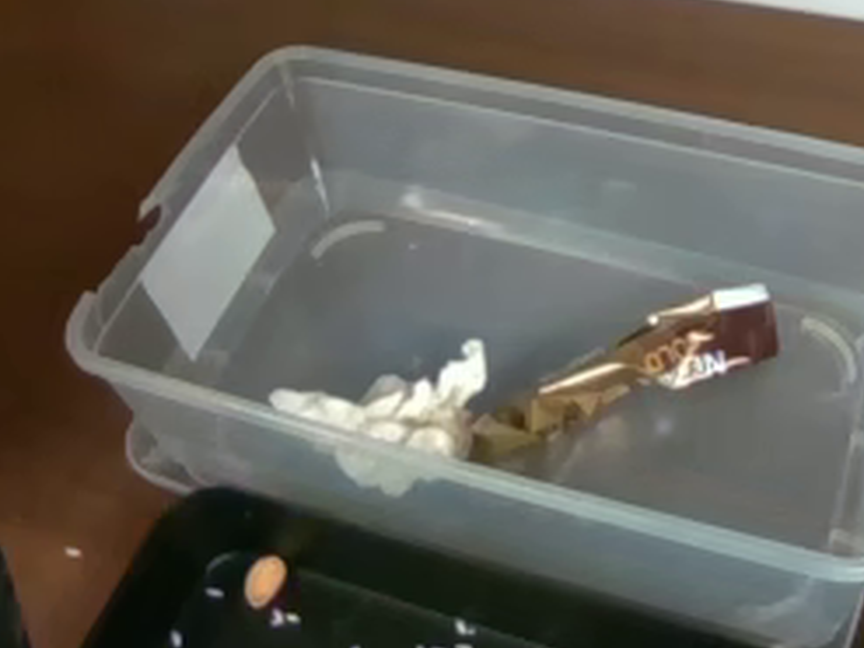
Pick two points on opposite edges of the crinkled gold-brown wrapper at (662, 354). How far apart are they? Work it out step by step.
True size ≈ 14.5 cm
Edges: (465, 433), (774, 310)
Apparent size = √((774 − 465)² + (433 − 310)²) = 333 px
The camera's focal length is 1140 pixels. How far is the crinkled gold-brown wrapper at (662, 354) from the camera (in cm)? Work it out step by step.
Depth = focal length × true size / apparent size = 1140 × 14.5 / 333 = 49.6 cm
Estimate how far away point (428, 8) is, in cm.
71.5
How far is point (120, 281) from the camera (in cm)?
45.0
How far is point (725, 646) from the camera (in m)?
0.410
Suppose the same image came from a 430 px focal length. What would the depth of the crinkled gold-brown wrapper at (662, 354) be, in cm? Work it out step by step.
Depth = focal length × true size / apparent size = 430 × 14.5 / 333 = 18.7 cm
